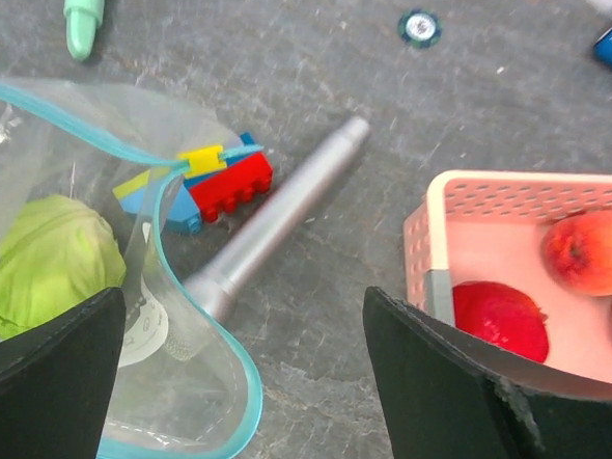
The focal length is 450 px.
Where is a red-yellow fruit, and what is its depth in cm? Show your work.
Location: (601, 243)
Edges: (599, 211), (599, 295)
Size in the image = 295 − 211 = 84 px
Actual size ≈ 6.0 cm
Distance = focal length × actual size / size in the image = 450 × 6.0 / 84 = 32.1 cm
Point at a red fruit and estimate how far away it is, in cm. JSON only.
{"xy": [499, 316], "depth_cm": 28.2}
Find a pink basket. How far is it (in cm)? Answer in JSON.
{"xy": [475, 230], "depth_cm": 36.6}
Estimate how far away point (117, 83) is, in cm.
38.7
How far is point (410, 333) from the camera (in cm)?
10.8
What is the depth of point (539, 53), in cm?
41.3
